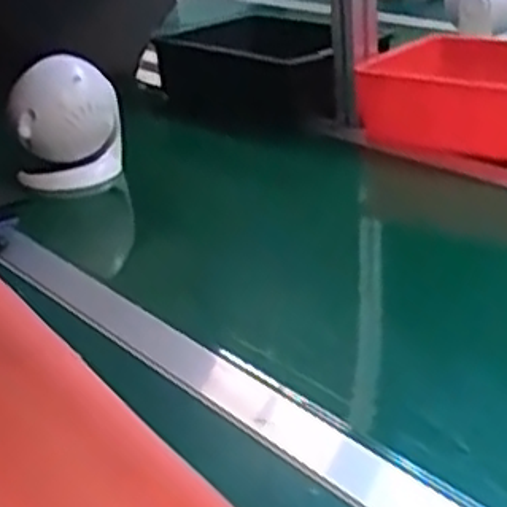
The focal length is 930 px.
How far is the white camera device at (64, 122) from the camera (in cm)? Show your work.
Opposite edges: (64, 53), (64, 191)
Real size ≈ 15.6 cm
Size in the image = 191 − 53 = 138 px
Depth = focal length × real size ÷ size in the image = 930 × 15.6 ÷ 138 = 105.1 cm
